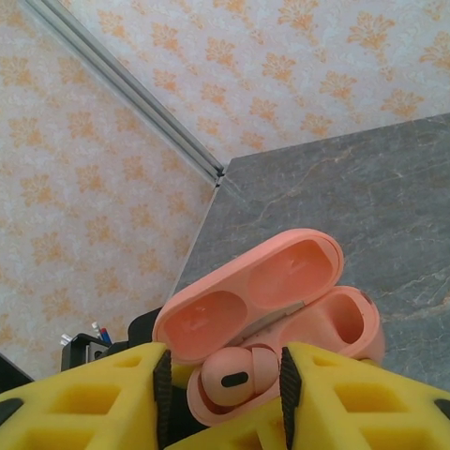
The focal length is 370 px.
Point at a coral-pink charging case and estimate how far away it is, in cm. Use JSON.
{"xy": [260, 298], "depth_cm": 11.0}
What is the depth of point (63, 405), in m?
0.068
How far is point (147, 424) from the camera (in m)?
0.072
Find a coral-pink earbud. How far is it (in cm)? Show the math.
Location: (236, 377)
Opposite edges: (240, 347), (240, 404)
Size in the image = 404 − 347 = 57 px
Physical size ≈ 1.5 cm
Distance = focal length × physical size / size in the image = 370 × 1.5 / 57 = 9.7 cm
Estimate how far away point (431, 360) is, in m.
0.365
